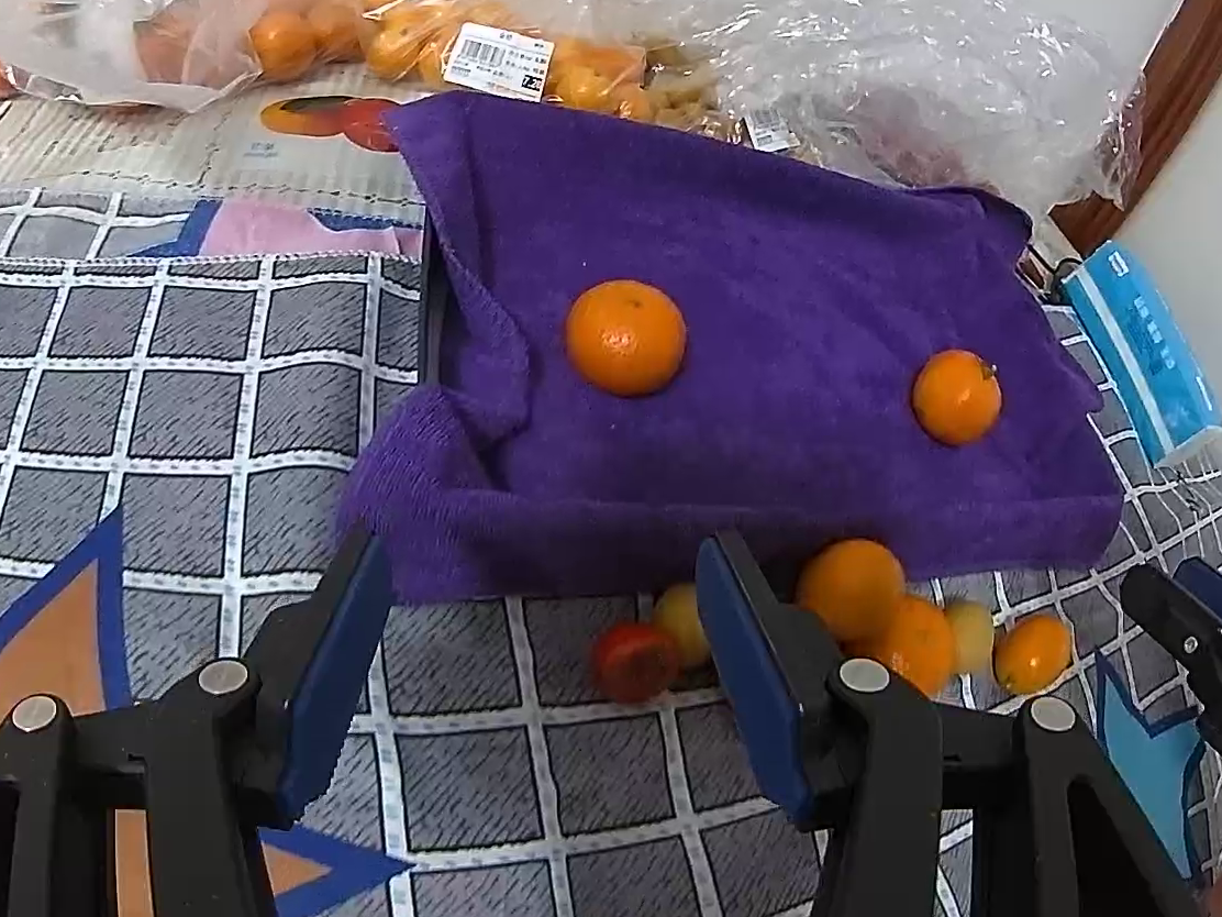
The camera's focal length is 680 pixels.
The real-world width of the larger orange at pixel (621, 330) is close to 0.042 m.
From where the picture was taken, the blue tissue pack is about 0.338 m away.
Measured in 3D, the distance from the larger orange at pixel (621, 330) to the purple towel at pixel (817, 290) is 0.143 m.
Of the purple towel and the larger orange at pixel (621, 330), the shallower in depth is the larger orange.
